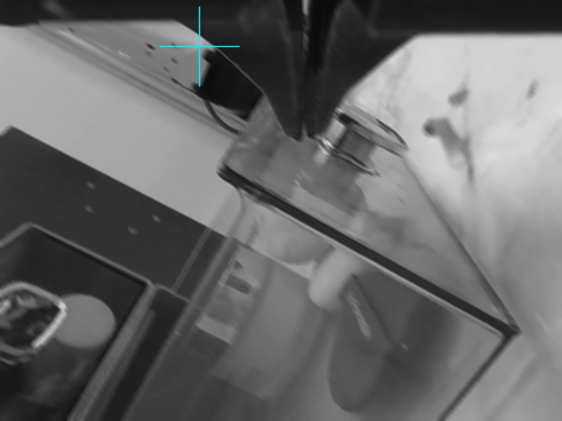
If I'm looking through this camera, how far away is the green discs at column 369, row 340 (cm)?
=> 15.1 cm
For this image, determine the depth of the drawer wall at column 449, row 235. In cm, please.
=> 14.3 cm
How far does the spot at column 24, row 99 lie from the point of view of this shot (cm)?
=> 85.7 cm
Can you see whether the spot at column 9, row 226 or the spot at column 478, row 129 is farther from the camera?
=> the spot at column 9, row 226
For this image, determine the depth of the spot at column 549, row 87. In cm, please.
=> 14.5 cm
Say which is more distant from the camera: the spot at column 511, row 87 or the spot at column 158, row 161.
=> the spot at column 158, row 161
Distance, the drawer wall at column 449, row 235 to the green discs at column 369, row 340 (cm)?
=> 3.9 cm
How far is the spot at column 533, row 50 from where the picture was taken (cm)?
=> 16.8 cm
